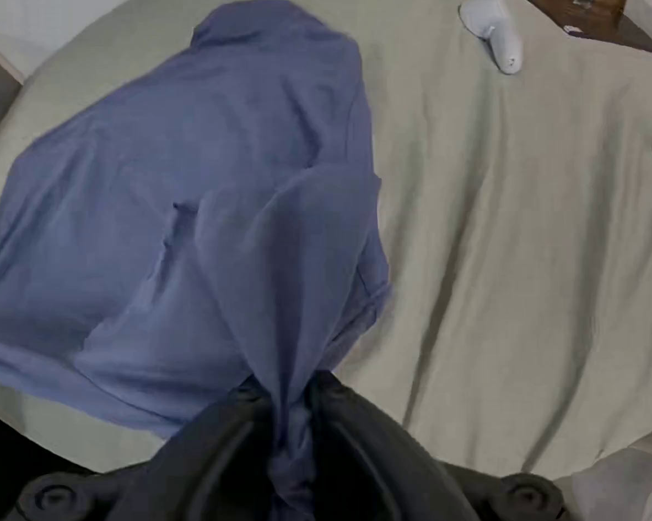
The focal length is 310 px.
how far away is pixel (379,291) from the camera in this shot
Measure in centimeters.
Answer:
20.6 cm
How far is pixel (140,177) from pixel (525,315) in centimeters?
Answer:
35.4 cm
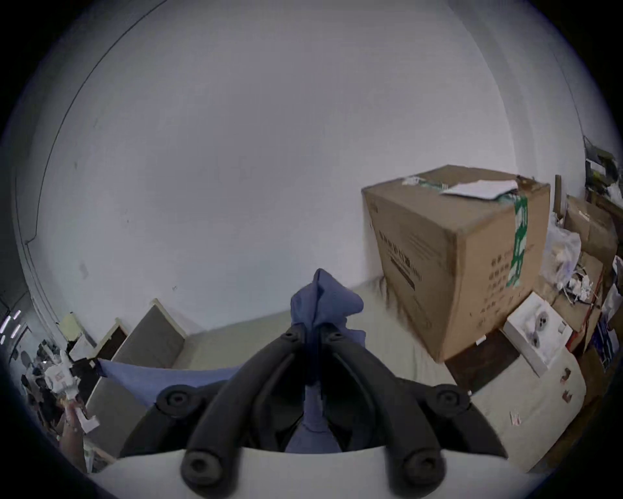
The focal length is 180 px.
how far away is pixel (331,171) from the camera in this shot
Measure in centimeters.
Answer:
78.1 cm
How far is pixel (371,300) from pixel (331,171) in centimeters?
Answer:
65.4 cm
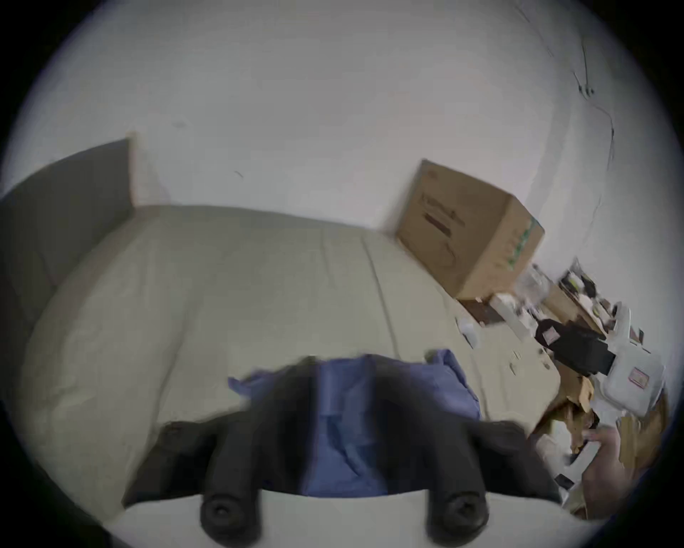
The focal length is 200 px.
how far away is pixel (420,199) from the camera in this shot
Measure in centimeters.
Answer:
102.6 cm
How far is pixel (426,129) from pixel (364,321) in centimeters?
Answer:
106.2 cm
